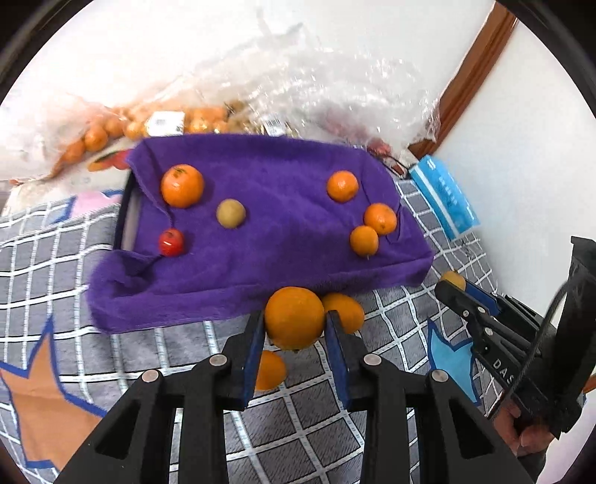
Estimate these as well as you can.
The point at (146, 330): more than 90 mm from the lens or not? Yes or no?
yes

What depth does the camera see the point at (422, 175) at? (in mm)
355 mm

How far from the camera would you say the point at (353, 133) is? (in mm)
318 mm

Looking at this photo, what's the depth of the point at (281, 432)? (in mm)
138 mm

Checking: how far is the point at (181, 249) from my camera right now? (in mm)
177 mm

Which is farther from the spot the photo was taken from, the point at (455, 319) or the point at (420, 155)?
the point at (420, 155)

